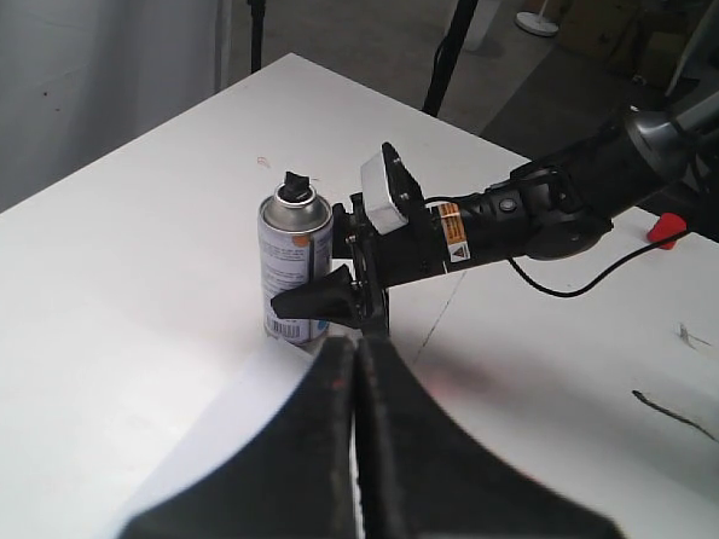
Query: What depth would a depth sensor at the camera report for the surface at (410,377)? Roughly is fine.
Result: It's about 0.10 metres away.
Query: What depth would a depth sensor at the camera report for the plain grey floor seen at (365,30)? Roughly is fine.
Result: It's about 2.94 metres away.
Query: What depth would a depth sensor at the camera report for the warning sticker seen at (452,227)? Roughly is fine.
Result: It's about 0.42 metres away.
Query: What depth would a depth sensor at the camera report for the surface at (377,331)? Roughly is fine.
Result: It's about 0.43 metres away.
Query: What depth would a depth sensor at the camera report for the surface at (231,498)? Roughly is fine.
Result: It's about 0.06 metres away.
